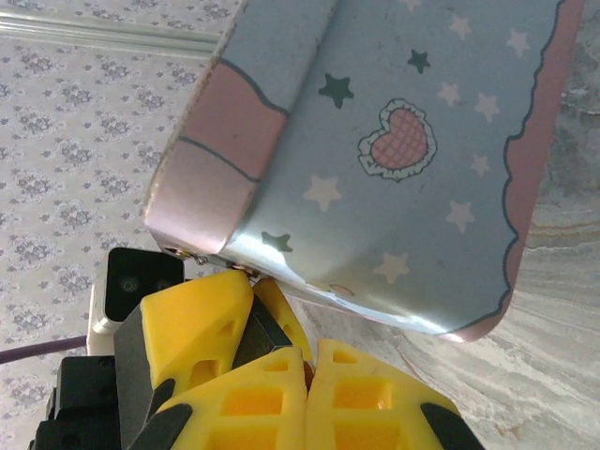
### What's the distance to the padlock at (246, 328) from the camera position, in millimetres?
about 120 millimetres

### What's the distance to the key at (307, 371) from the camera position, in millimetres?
about 76 millimetres

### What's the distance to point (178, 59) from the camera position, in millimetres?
about 750 millimetres

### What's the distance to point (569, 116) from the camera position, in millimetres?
about 113 millimetres

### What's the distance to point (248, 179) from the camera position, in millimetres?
about 76 millimetres

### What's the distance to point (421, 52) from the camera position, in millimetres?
about 85 millimetres

